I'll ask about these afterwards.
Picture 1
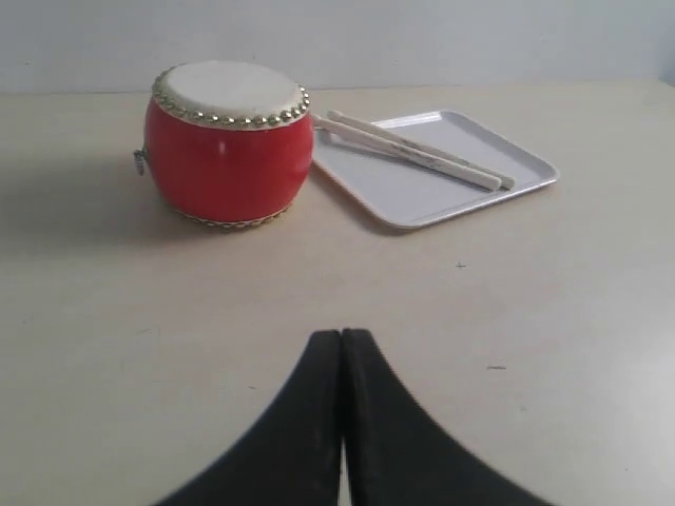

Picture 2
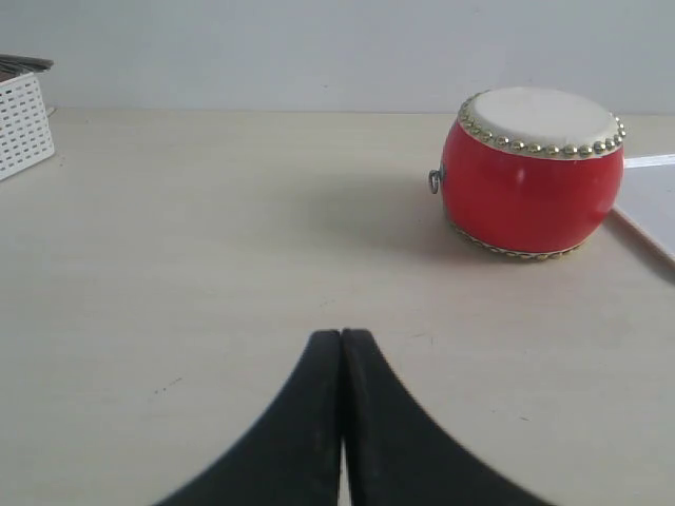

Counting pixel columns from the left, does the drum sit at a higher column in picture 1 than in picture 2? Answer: no
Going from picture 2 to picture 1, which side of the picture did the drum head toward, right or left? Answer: left
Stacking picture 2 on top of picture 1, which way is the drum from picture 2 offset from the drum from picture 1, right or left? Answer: right
